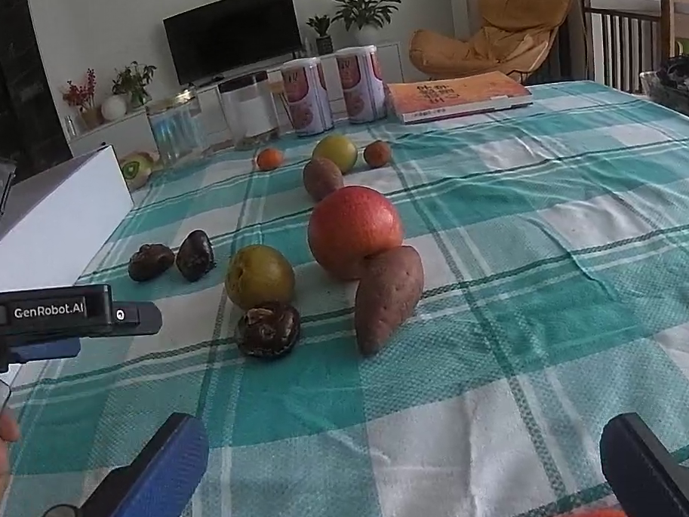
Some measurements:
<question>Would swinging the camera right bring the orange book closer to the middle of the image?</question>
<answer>yes</answer>
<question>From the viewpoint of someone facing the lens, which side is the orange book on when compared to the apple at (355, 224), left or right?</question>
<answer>left</answer>
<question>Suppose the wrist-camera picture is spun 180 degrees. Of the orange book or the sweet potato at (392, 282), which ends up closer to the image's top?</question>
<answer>the sweet potato</answer>
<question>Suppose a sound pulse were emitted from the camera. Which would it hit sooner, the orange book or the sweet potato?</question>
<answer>the sweet potato</answer>
